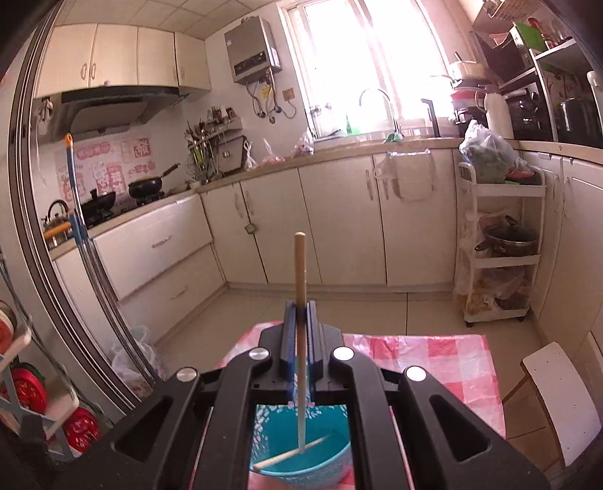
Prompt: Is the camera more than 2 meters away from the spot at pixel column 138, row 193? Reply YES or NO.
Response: NO.

